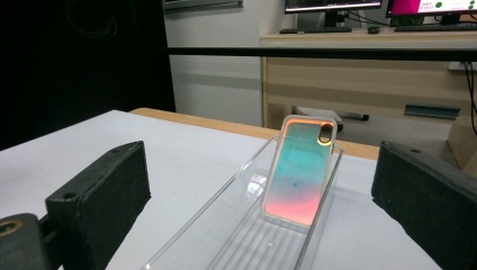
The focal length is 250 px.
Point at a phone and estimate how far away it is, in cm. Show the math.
Pixel: (298, 177)
Opposite edges: (287, 221), (314, 117)
Size in pixels = √((314 − 287)² + (221 − 117)²) = 107 px
True size ≈ 14.5 cm
Depth = focal length × true size ÷ size in pixels = 250 × 14.5 ÷ 107 = 33.9 cm
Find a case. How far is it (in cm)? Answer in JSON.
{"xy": [228, 239], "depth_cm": 28.4}
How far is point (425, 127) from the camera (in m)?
1.910
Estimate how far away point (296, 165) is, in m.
0.328
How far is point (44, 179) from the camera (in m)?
0.416
